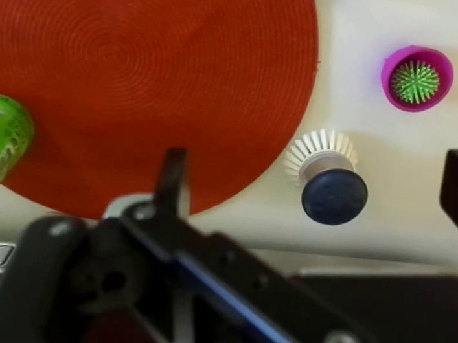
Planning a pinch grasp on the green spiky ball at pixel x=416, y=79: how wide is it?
4.0 centimeters.
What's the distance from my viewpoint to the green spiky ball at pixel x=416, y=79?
42.8 centimeters.
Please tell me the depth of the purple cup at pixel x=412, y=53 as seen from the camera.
43.2 centimeters.
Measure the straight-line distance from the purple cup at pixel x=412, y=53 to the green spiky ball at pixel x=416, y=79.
2.4 centimeters.
